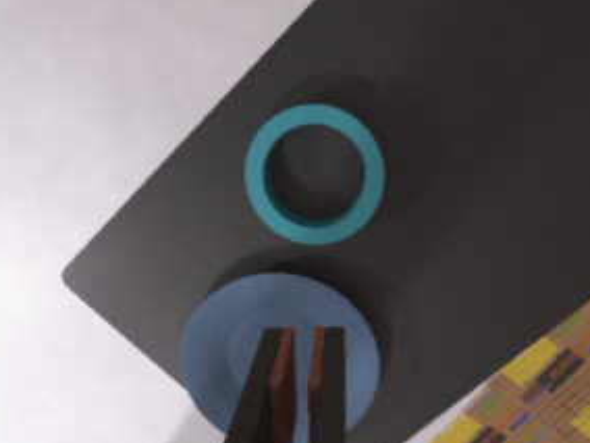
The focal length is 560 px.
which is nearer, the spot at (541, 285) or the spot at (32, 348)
The spot at (541, 285)
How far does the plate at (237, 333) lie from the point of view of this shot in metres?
0.469 meters
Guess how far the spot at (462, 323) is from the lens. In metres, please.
0.449 meters
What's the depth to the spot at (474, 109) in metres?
0.411 meters
